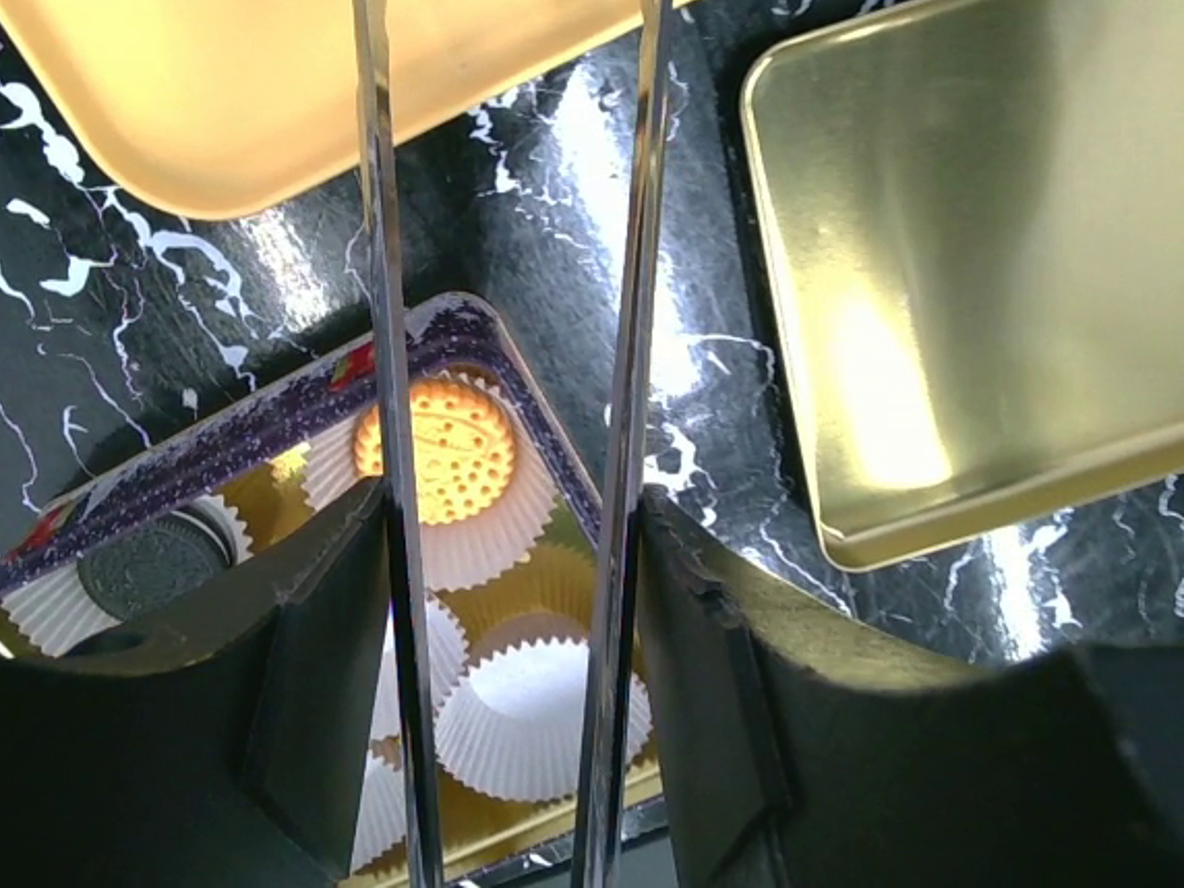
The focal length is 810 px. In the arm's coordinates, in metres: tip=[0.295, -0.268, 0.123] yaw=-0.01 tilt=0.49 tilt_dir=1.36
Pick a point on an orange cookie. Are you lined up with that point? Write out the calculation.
Orange cookie: pixel (460, 423)
Going straight down, the gripper lands at: (493, 393)
Gap right in the image ≈ -0.007 m
Gap up in the image ≈ -0.025 m
Image right, in the arm's axes = (cos(yaw), sin(yaw)) = (cos(-0.01), sin(-0.01)) = (1.000, -0.010)
Image up, in the arm's axes = (-sin(yaw), cos(yaw)) = (0.010, 1.000)
Move = gap right × image right + gap up × image up = -0.007 × (1.000, -0.010) + (-0.025) × (0.010, 1.000) = (-0.007, -0.025) m
Goal = tip + move = (0.295, -0.268) + (-0.007, -0.025) = (0.288, -0.293) m
Distance to move = √((-0.007)² + (-0.025)²) = 0.026 m
Lined up (within 0.02 m)? 0.026 ≥ 0.02, so no
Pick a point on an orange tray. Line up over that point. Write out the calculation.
Orange tray: pixel (179, 19)
Going straight down, the gripper lands at: (493, 393)
Gap right in the image ≈ -0.077 m
Gap up in the image ≈ 0.086 m
Image right, in the arm's axes = (cos(yaw), sin(yaw)) = (cos(-0.01), sin(-0.01)) = (1.000, -0.010)
Image up, in the arm's axes = (-sin(yaw), cos(yaw)) = (0.010, 1.000)
Move = gap right × image right + gap up × image up = -0.077 × (1.000, -0.010) + 0.086 × (0.010, 1.000) = (-0.076, 0.087) m
Goal = tip + move = (0.295, -0.268) + (-0.076, 0.087) = (0.219, -0.181) m
Distance to move = √((-0.076)² + 0.087²) = 0.116 m
Already lined up (within 0.02 m)? 0.116 ≥ 0.02, so no
